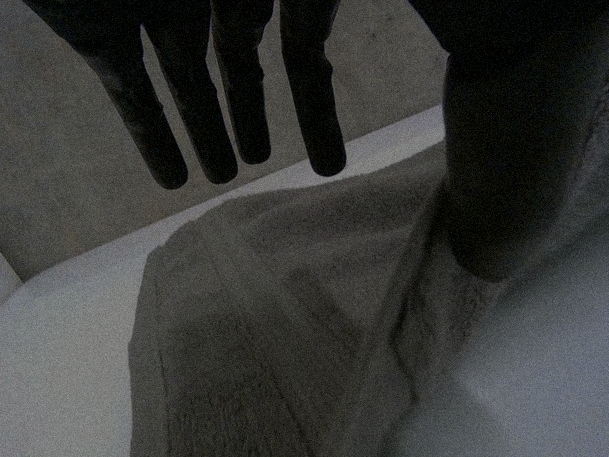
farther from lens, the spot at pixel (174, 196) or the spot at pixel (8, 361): the spot at pixel (174, 196)
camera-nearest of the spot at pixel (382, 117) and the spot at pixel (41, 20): the spot at pixel (41, 20)
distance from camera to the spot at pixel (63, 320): 34.4 cm
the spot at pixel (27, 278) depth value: 56.8 cm
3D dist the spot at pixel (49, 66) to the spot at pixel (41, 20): 5.6 cm
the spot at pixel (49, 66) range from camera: 50.6 cm
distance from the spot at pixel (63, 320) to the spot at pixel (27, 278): 30.2 cm
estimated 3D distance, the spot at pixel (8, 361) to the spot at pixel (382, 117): 62.0 cm
